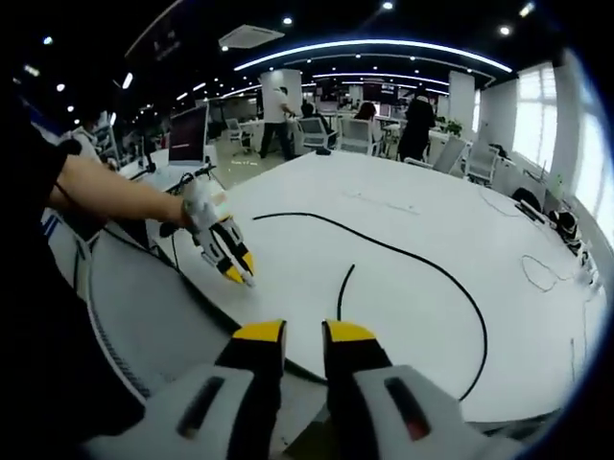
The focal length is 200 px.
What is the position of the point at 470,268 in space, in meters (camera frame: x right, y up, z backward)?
(0.421, -0.093, -0.389)

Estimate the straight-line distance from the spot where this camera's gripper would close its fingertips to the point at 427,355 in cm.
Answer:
27.9

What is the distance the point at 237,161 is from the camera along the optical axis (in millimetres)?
4162

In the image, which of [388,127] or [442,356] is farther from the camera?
[388,127]

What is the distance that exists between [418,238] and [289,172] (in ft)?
2.21

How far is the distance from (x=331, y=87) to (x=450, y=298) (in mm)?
3966

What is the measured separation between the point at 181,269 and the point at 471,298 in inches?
27.67

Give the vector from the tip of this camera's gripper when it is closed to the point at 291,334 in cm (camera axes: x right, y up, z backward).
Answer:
(-3.1, -11.4, -19.1)

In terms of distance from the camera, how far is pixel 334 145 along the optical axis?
2981 mm

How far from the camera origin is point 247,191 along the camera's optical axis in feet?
2.65

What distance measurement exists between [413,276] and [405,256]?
0.221 ft

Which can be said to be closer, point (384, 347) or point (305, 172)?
point (384, 347)

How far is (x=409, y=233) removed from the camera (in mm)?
524

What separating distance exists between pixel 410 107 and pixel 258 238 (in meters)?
2.72

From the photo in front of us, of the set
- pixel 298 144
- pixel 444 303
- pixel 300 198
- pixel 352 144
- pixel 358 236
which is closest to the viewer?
pixel 444 303

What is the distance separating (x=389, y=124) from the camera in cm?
298.7

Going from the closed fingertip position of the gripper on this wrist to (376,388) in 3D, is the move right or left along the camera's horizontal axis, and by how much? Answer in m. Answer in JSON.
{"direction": "right", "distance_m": 0.018}

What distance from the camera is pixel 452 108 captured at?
3.16m

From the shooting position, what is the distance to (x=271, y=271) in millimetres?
440

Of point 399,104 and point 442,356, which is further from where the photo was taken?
point 399,104

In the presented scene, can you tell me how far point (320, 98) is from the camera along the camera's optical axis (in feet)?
10.64

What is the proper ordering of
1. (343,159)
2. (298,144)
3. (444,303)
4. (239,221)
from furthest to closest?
(298,144), (343,159), (239,221), (444,303)

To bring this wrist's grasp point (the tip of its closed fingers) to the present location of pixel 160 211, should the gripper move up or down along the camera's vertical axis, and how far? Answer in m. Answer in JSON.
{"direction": "up", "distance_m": 0.104}

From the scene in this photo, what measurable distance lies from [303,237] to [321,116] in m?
2.83

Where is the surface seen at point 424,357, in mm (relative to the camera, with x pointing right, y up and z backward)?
(197, -210, -249)

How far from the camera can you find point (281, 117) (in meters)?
3.52

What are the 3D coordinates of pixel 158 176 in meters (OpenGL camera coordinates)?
(-0.632, 0.240, -0.673)
